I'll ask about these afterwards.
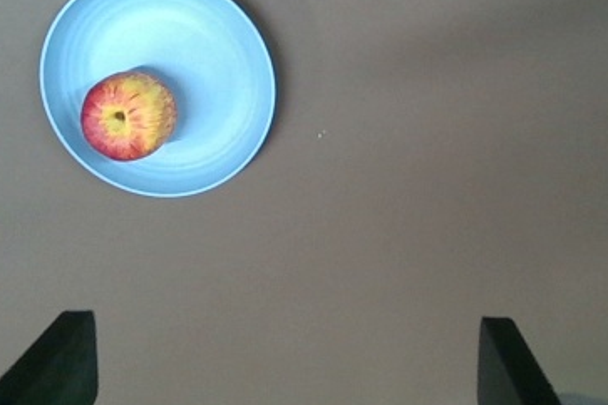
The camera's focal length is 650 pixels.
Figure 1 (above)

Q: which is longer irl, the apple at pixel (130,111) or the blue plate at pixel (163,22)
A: blue plate
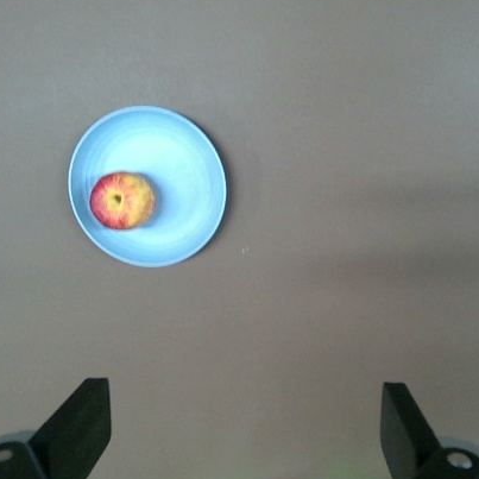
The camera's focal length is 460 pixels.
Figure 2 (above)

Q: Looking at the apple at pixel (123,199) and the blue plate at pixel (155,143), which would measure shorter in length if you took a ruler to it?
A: apple
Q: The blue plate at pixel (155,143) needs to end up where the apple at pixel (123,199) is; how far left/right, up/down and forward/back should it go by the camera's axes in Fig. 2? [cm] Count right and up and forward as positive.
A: [-2.7, -7.4, -4.2]
